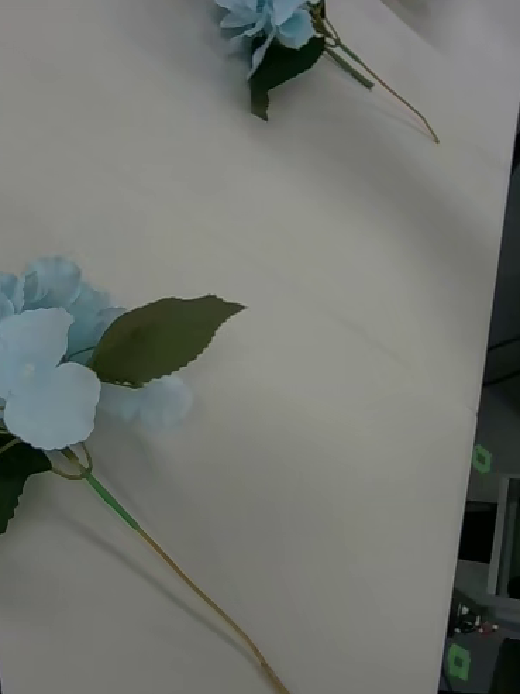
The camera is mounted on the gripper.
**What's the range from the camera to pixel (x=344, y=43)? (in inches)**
23.9

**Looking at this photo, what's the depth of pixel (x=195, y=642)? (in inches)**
12.6

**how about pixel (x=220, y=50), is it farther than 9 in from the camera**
yes

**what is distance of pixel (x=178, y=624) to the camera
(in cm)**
31.9

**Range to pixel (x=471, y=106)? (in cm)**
70.1

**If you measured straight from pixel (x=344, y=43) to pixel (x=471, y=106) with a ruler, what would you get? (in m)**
0.196

